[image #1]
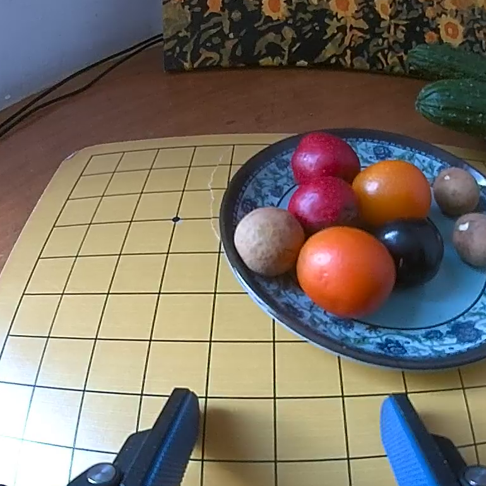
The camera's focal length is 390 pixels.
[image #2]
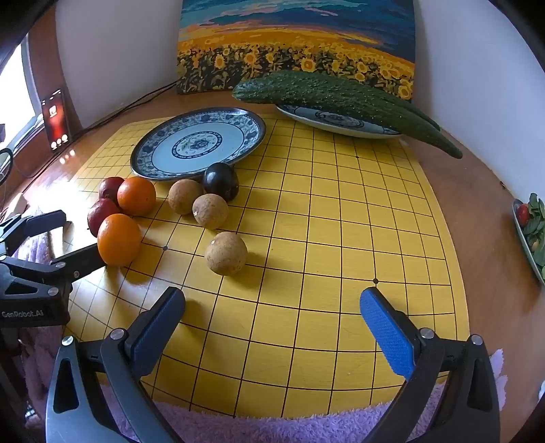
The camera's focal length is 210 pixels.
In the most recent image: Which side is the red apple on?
left

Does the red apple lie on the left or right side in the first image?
right

